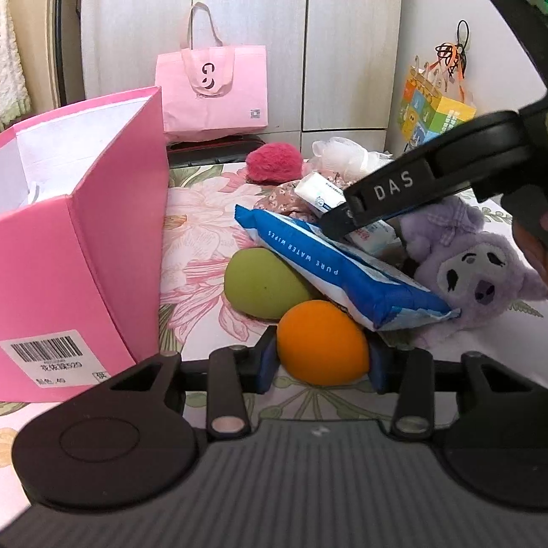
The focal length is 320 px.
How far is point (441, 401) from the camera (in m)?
0.145
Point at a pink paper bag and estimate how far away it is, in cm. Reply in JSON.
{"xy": [214, 90], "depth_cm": 72.9}
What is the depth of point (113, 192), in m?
0.111
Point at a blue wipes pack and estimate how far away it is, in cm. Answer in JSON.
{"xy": [378, 295], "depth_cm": 12.0}
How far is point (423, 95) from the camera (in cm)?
73.3
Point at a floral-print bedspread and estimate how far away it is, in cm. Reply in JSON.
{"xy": [535, 339], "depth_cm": 17.9}
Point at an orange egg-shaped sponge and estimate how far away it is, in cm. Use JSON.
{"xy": [322, 349], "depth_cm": 12.0}
